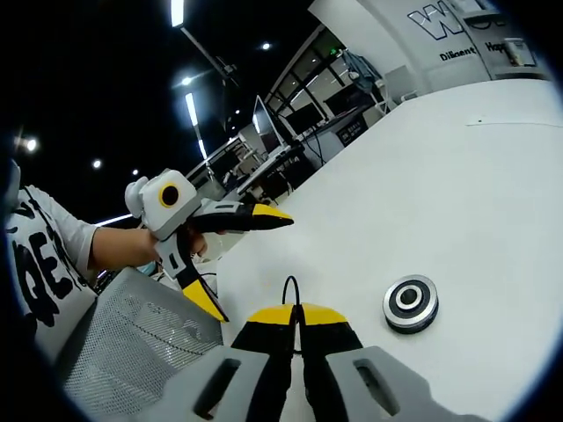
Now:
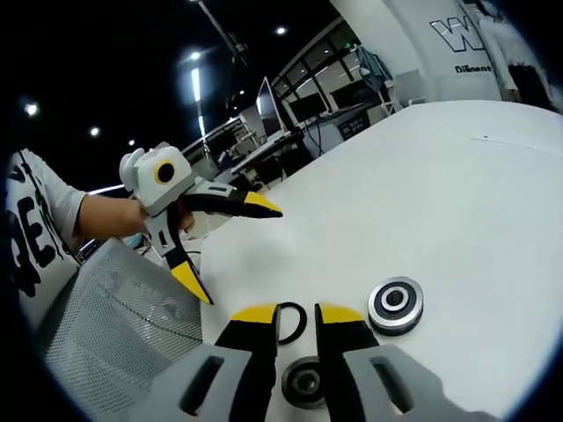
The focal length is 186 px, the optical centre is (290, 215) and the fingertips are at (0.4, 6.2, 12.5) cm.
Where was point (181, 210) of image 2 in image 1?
[192, 234]
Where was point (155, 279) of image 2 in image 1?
[172, 302]
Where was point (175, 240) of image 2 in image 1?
[186, 261]
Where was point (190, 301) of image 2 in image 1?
[210, 323]
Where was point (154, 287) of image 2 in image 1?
[172, 310]
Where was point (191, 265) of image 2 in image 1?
[203, 284]
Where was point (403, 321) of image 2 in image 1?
[418, 318]
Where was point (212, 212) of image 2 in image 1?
[223, 231]
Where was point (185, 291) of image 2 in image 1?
[203, 312]
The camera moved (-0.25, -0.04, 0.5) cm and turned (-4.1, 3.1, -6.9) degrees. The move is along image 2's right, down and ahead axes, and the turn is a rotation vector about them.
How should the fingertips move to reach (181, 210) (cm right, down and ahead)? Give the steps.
Same point in image 1: (192, 234)
Lens distortion: too large to triangulate
Depth ≈ 23.2 cm
Right of the camera ≈ -15.4 cm
Down from the camera ≈ -0.8 cm
From the fingertips = (right, down, depth) - fingertips = (-15.4, -0.8, 23.2) - (0.4, 6.2, 12.5) = (-15.8, -7.0, 10.7) cm
If I closed now, would that point be between the fingertips? no
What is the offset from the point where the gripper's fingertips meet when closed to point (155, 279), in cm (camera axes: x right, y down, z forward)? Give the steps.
Same point in image 1: (172, 302)
Lens distortion: too large to triangulate
Depth ≈ 22.8 cm
Right of the camera ≈ -21.6 cm
Down from the camera ≈ 10.1 cm
From the fingertips = (right, down, depth) - fingertips = (-21.6, 10.1, 22.8) - (0.4, 6.2, 12.5) = (-22.0, 3.9, 10.3) cm
If I closed now, would that point be between the fingertips? no
